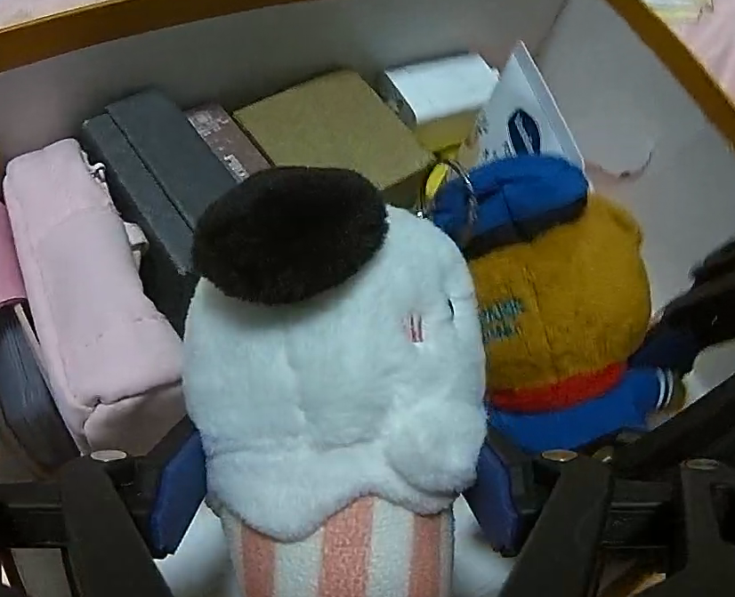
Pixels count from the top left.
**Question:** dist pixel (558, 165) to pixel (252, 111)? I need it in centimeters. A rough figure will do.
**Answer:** Around 12 cm, point to point.

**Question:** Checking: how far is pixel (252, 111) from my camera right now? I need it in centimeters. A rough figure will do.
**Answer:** 25 cm or so.

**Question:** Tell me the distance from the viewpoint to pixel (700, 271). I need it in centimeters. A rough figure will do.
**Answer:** It's about 20 cm away.

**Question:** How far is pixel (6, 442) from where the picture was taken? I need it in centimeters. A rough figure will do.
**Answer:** Pixel (6, 442) sits about 16 cm away.

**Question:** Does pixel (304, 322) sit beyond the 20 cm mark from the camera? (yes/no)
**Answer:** no

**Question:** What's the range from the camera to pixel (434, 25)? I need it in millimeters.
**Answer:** It's 278 mm away.

